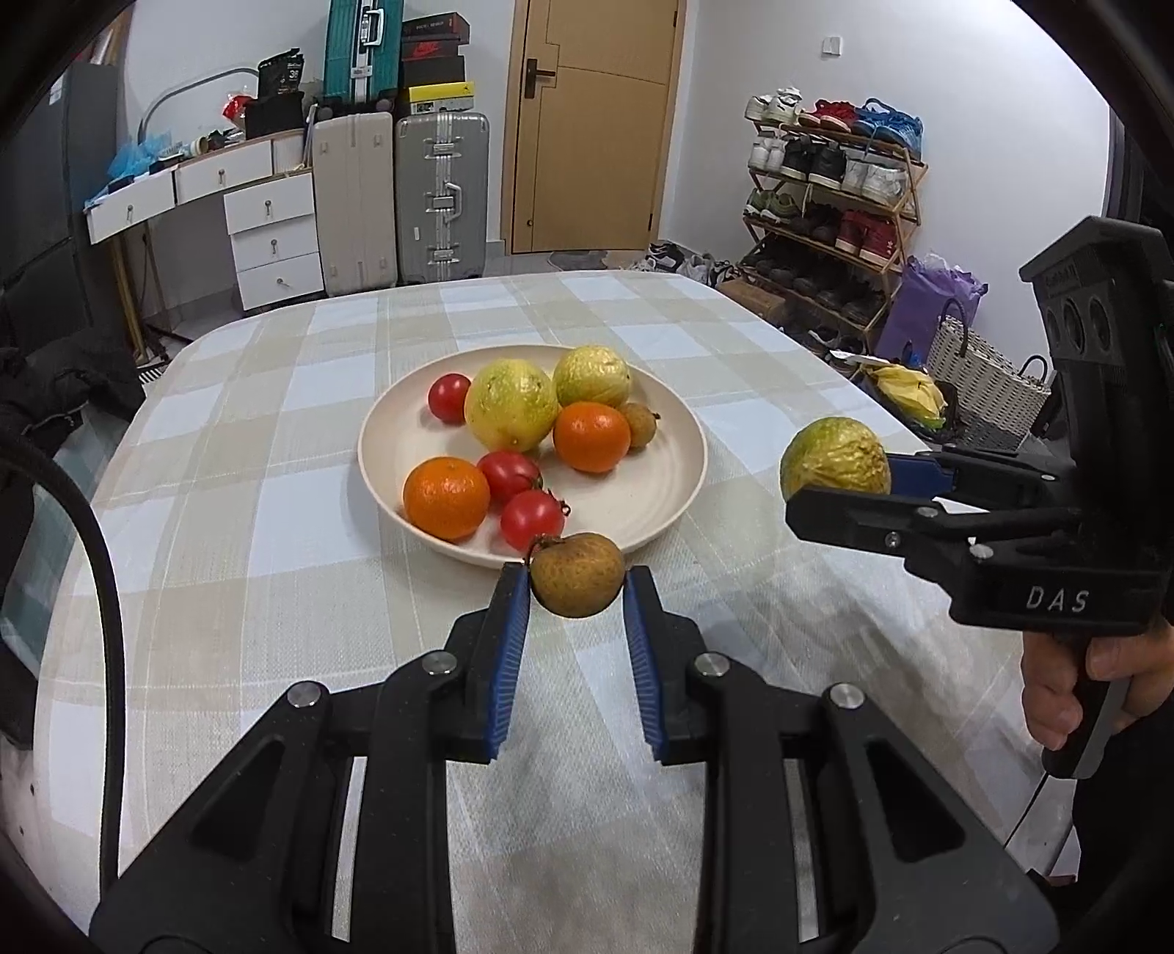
Q1. Estimate the green-yellow fruit at column 511, row 402's real width, not how big it looks in the image. Reply in plain English.
A1. 0.064 m, roughly.

Q2. Estimate the orange at column 446, row 492's real width, not how big it looks in the image. Reply in plain English.
A2. 0.050 m, roughly.

Q3. Could you figure out which of the cream plate at column 629, row 505 and the orange at column 446, row 492 is farther away? Reply in plain English.
A3. The cream plate, by depth.

